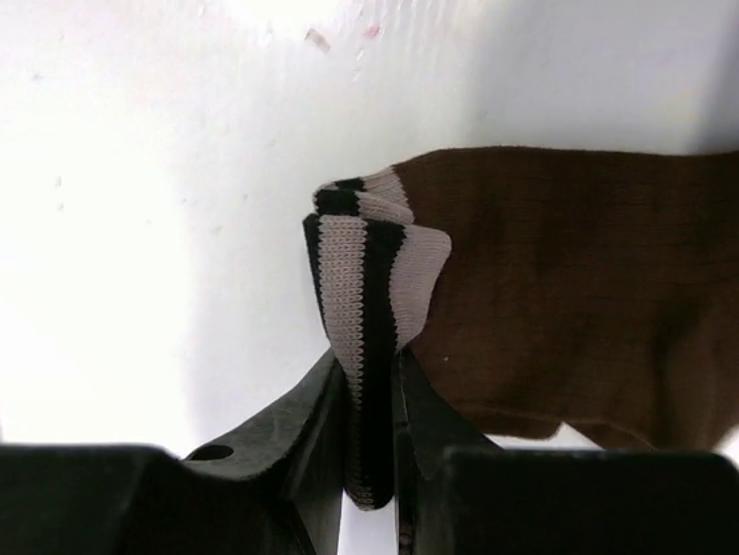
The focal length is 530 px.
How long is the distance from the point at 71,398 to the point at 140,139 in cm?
9.6

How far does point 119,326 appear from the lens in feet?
0.572

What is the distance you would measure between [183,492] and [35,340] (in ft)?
0.558

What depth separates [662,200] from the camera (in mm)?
139

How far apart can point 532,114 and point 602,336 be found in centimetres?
6.7

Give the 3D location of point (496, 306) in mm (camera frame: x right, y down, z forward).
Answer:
(37, 8, 150)

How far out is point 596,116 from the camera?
139 mm

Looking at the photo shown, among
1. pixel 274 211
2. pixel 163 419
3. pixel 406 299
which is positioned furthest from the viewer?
pixel 163 419

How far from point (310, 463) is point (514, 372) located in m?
0.095

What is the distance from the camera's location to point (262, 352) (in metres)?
0.172

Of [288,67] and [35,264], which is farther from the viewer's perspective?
[35,264]

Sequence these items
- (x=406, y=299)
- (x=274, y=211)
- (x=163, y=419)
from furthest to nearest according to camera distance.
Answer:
(x=163, y=419)
(x=274, y=211)
(x=406, y=299)

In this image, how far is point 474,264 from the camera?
0.147 metres

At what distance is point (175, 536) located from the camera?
39 mm

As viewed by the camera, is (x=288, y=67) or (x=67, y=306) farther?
(x=67, y=306)

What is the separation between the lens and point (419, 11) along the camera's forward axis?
0.445 ft

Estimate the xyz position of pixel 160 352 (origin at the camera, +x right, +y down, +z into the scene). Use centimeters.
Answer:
(-6.9, 2.5, 17.6)

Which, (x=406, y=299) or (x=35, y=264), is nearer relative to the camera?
(x=406, y=299)

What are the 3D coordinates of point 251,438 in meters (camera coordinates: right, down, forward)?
(-0.018, 0.025, 0.082)

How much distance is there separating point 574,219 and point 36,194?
159 millimetres

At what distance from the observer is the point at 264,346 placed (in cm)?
17.2

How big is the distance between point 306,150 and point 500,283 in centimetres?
6.7

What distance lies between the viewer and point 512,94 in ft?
0.459
